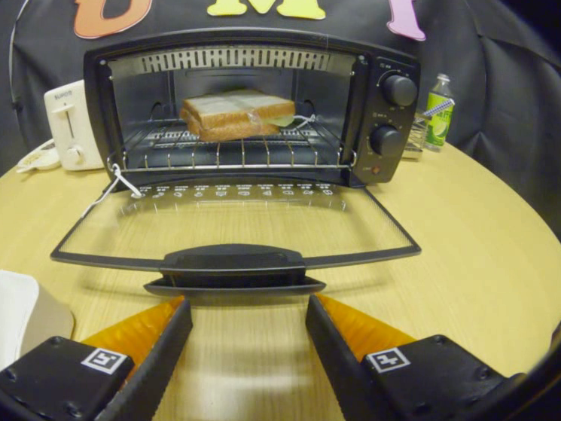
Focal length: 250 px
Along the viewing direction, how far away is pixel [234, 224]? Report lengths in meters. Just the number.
0.229
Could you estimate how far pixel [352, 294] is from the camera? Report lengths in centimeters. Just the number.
17.2
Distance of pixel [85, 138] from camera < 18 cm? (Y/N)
N
